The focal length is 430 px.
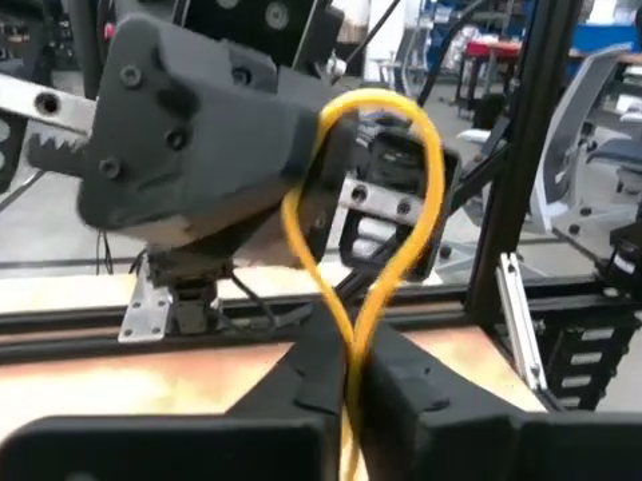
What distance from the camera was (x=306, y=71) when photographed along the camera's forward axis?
167 mm

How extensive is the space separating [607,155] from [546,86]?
2755 millimetres

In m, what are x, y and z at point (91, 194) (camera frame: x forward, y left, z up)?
(0.111, 0.060, 0.012)

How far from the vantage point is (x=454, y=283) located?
1.986ft

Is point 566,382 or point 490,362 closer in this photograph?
point 490,362

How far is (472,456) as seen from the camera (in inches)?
1.69

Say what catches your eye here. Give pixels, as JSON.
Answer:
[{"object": "tan-yellow rubber band", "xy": [369, 201]}]

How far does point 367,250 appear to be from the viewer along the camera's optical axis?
172 mm

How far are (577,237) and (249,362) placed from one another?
8.917 feet

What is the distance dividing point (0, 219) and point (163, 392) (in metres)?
2.873

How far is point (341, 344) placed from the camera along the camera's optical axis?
84 mm

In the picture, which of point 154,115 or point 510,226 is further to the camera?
point 510,226

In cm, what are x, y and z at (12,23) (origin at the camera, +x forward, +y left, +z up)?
(12.1, 8.9, 6.3)

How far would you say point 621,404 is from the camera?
4.955 ft

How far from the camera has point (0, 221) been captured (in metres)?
2.595

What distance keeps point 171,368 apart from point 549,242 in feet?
8.663

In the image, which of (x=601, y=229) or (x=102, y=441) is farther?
(x=601, y=229)

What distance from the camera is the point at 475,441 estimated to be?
1.67 inches
